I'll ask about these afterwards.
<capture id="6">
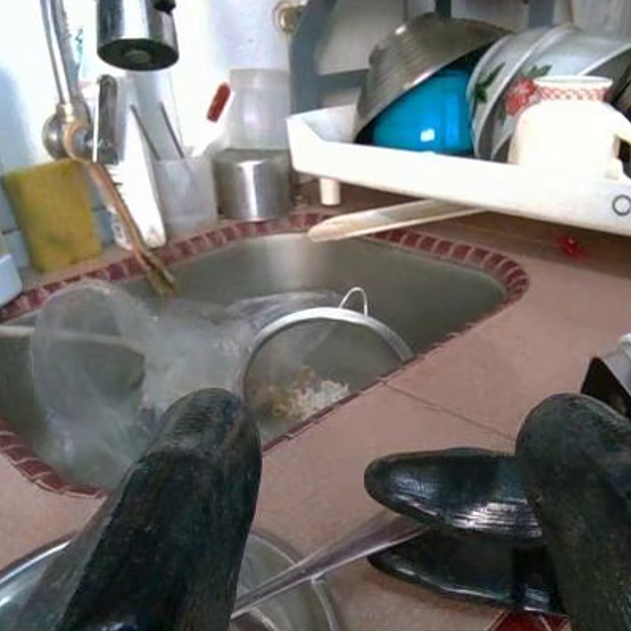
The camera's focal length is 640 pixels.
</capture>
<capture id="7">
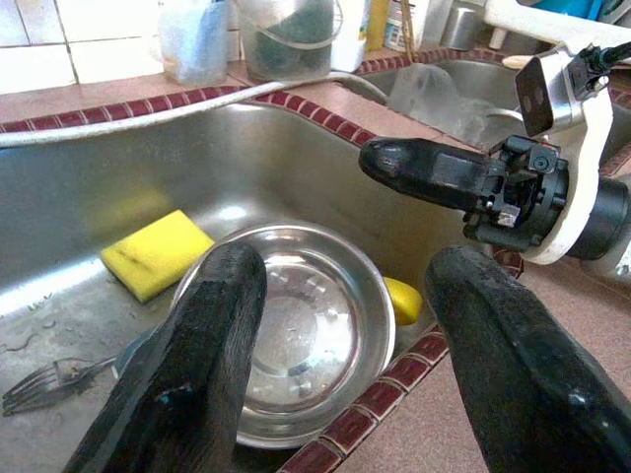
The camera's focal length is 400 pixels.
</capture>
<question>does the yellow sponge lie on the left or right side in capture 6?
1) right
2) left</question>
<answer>2)</answer>
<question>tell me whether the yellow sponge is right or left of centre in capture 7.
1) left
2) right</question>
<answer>1)</answer>
